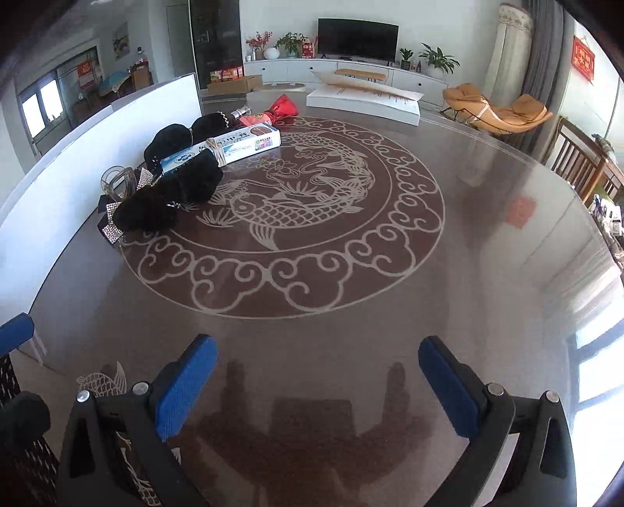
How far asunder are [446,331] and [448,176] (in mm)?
203

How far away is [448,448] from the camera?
0.307ft

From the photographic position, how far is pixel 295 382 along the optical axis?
0.121m

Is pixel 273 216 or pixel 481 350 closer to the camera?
pixel 481 350

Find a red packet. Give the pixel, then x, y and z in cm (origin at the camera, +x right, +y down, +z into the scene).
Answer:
(283, 106), at (-5.1, -25.2, 31.2)

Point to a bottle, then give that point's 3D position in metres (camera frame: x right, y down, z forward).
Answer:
[240,114], at (-0.119, -0.242, 0.309)

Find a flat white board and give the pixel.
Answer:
(363,100)

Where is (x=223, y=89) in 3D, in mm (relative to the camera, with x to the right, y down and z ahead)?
(-1152, -2226, 2217)

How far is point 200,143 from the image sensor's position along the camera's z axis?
239mm

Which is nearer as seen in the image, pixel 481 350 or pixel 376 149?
pixel 481 350

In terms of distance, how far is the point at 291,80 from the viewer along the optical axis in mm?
2231

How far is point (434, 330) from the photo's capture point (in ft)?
0.454

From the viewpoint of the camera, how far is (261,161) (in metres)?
0.249

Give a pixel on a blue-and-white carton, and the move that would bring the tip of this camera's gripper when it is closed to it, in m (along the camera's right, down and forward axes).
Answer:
(222, 150), offset (-0.104, -0.167, 0.101)

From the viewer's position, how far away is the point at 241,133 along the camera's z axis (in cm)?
25.2

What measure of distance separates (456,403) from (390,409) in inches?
2.09

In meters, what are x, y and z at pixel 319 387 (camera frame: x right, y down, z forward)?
(0.002, 0.065, 0.120)

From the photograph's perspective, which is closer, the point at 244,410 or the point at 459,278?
the point at 244,410

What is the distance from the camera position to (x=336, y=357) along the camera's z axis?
0.130 m

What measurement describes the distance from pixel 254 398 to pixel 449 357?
10.1 centimetres

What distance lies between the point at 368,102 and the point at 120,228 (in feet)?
1.348

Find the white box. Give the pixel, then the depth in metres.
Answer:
[250,144], 0.246 metres
